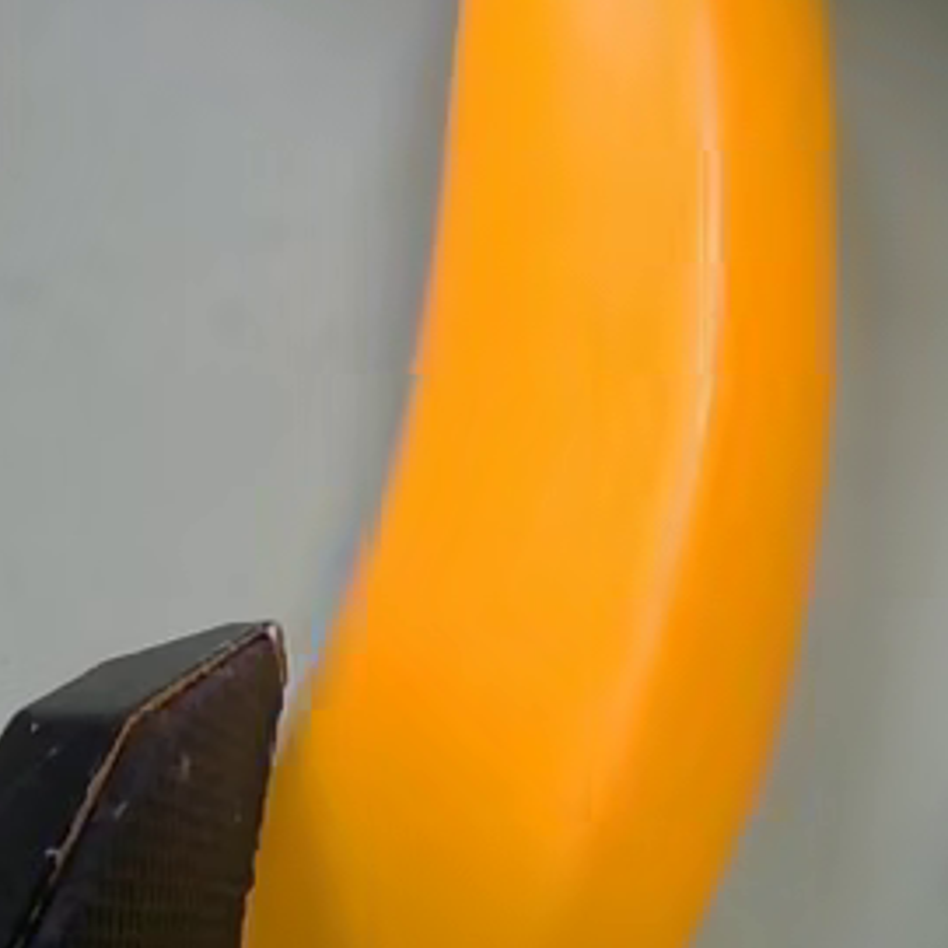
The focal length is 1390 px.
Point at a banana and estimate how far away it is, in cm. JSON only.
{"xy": [526, 753], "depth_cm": 9.1}
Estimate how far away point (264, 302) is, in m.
0.129
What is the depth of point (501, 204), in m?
0.101
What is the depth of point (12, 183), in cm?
13.7
